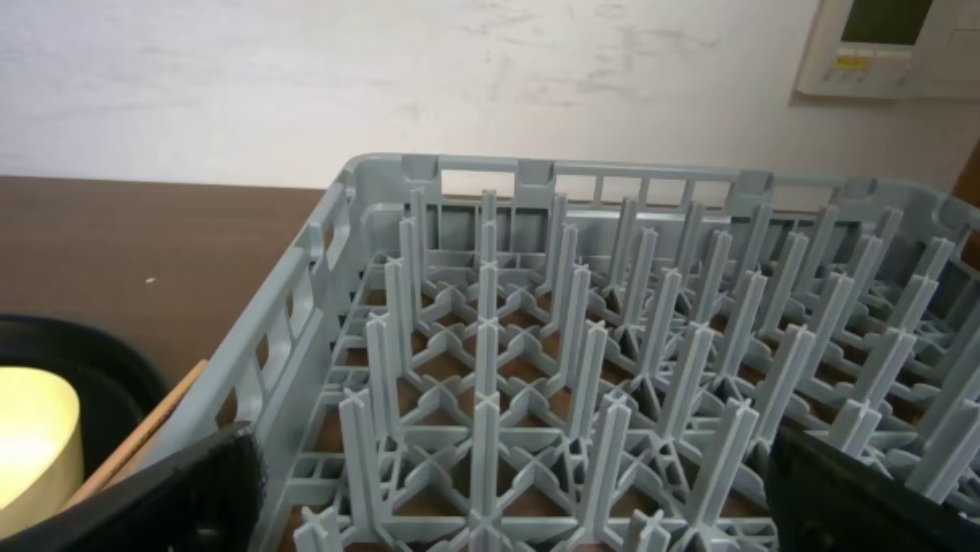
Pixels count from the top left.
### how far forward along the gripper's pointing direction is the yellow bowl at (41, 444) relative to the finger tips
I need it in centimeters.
Around 10.9 cm forward.

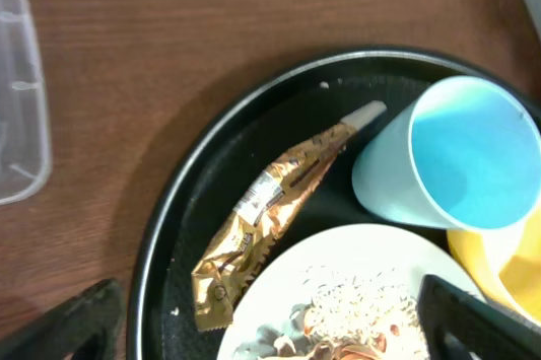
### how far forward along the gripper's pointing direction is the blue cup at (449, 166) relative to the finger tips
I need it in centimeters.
Around 11.9 cm forward.

